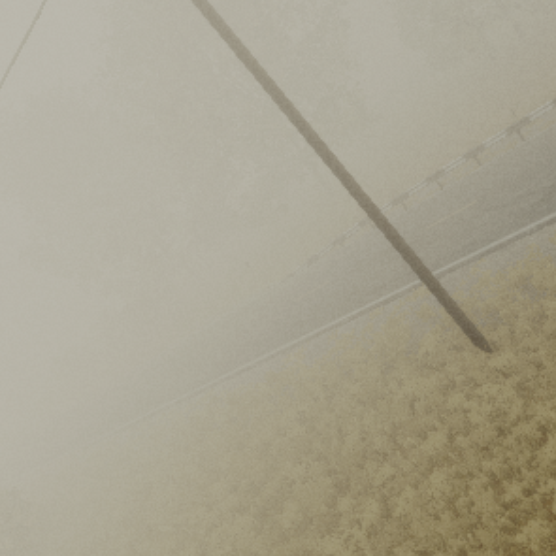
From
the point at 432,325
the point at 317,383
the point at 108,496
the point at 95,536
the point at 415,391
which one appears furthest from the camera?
the point at 108,496

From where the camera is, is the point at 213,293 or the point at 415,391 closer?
the point at 415,391

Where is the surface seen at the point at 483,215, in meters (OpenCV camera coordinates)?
(6.75, -2.03, 18.86)

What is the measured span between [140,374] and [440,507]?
98.2 feet

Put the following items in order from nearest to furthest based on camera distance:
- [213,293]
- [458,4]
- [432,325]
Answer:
[432,325]
[458,4]
[213,293]

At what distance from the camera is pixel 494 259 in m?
16.5

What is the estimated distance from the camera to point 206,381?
27038mm

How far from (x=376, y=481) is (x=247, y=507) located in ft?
15.2

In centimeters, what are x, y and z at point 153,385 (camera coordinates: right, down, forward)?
(-621, 567, 3318)

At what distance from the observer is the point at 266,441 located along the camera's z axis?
17.9m

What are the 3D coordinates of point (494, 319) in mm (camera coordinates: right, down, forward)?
(5357, 1025, 14108)

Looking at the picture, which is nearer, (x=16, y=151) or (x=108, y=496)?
(x=108, y=496)

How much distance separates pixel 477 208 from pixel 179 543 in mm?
13721

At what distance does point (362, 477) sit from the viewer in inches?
497

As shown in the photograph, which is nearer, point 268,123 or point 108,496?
point 108,496

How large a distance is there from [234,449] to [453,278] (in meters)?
8.59

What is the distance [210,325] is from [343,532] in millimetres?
24461
